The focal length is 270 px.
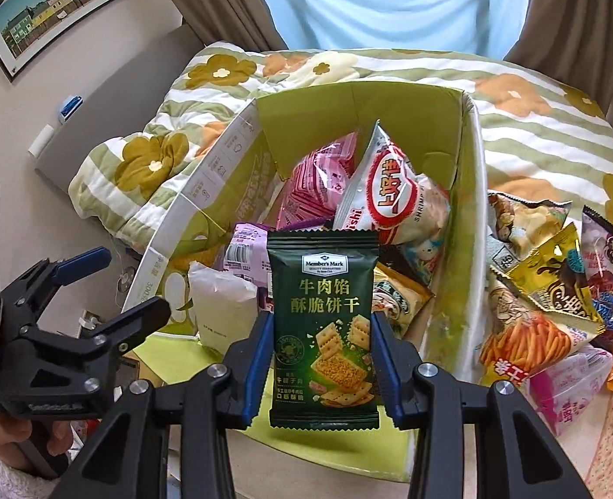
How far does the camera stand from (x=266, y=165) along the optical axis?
13.05 inches

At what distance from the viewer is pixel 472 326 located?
0.110 metres

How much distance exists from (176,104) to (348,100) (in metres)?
0.916

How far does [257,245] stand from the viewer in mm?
237

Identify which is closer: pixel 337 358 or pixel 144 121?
pixel 337 358

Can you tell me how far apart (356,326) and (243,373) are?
0.181 feet

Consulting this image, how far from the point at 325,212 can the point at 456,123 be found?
164 mm

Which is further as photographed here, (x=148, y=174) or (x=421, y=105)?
(x=148, y=174)

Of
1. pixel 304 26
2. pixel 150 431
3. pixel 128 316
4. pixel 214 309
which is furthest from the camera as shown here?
pixel 304 26

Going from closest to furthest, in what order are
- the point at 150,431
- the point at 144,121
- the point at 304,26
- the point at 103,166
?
the point at 150,431, the point at 103,166, the point at 144,121, the point at 304,26

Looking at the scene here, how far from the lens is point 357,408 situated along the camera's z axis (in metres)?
0.108

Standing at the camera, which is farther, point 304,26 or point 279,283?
point 304,26

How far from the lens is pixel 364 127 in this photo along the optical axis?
27.5 centimetres

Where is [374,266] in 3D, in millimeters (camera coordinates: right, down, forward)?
(32, 8, 120)

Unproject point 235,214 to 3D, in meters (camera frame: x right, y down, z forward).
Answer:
(-0.083, -0.040, 0.301)

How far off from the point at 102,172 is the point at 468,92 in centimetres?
120.4

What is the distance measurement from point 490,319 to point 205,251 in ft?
0.902

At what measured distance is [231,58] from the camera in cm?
97.1

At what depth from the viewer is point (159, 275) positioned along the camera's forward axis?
22.8 cm

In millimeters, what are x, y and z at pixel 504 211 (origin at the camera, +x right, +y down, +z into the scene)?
(191, -37, 204)

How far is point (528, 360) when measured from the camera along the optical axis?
0.397ft

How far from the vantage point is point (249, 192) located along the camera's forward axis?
315 mm

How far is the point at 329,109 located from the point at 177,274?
24.4 centimetres
